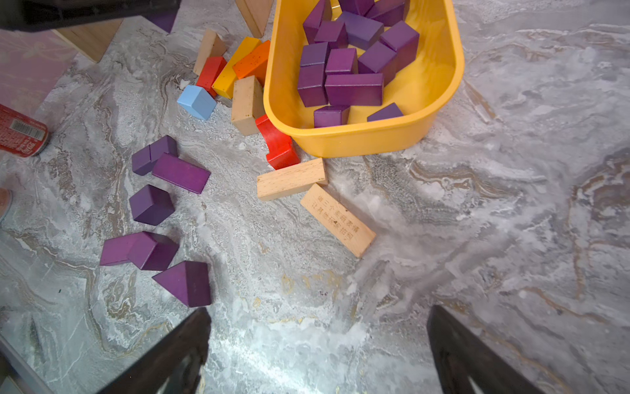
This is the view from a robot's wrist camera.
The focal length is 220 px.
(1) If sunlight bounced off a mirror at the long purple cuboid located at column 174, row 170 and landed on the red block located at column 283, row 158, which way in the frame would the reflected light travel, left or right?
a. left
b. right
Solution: b
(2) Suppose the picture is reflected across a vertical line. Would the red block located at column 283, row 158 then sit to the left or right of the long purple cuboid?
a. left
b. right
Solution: a
